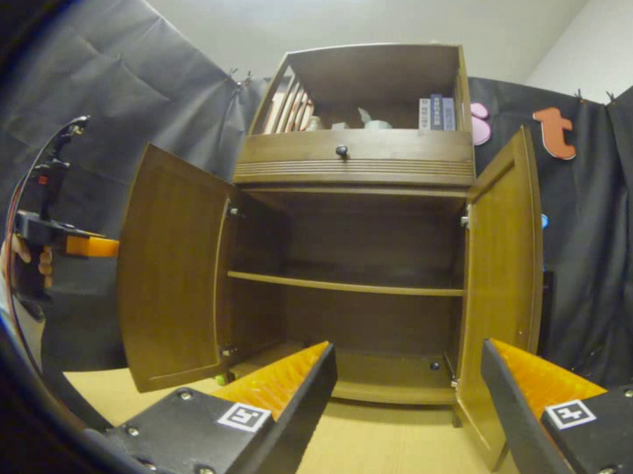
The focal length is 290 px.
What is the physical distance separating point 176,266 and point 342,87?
0.968 meters

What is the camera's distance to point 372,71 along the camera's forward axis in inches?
34.77

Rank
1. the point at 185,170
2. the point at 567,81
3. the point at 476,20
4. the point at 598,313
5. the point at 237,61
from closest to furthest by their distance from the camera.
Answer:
the point at 185,170 → the point at 598,313 → the point at 567,81 → the point at 476,20 → the point at 237,61

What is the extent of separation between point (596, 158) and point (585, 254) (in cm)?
50.8

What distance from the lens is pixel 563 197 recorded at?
0.766 m

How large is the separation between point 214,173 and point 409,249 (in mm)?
866

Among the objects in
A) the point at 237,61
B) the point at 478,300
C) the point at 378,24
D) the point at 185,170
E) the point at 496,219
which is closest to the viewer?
the point at 496,219

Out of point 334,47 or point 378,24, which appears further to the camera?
point 378,24

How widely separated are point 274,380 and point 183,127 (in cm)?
115.7

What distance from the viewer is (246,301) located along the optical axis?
2.495 ft

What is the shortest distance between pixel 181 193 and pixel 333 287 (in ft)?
1.290

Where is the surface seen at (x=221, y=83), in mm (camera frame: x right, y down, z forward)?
(-536, -812, 1140)

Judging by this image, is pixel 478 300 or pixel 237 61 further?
pixel 237 61

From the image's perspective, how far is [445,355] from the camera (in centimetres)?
81.8

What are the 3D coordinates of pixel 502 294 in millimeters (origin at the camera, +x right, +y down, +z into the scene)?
(239, 91, 305)

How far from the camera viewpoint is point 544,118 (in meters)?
0.826

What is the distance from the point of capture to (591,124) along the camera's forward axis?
0.721 m

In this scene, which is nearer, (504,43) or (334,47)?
(334,47)

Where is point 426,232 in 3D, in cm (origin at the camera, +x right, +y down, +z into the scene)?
(37.2, -1.6, 90.3)

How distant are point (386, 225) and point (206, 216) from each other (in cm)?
60.5

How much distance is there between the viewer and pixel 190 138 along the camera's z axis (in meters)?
1.018

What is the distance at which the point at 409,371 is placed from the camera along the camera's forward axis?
733 mm

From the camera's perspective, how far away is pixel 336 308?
0.968m
